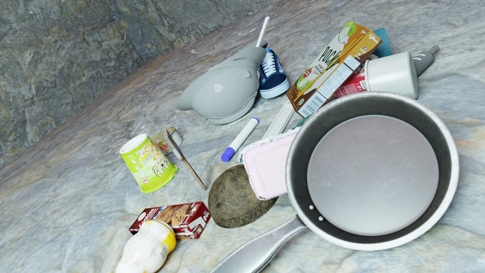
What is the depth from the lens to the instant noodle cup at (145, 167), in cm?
78.4
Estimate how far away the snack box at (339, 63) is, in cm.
65.7
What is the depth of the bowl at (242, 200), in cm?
55.5
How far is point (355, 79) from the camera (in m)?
0.660
